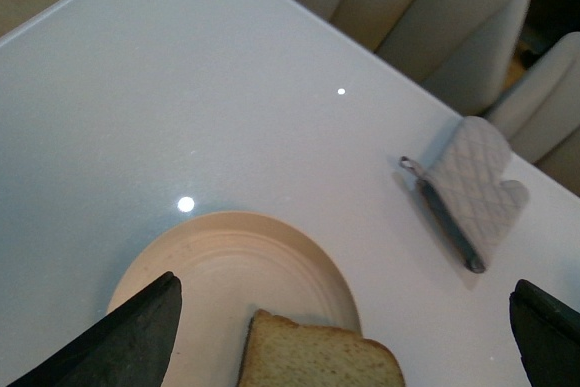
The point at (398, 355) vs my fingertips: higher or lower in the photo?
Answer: lower
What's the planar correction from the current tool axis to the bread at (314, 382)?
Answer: left 0.2 centimeters, down 20.7 centimeters
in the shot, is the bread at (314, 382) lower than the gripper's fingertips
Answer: yes
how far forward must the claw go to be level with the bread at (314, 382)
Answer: 12.3 centimeters
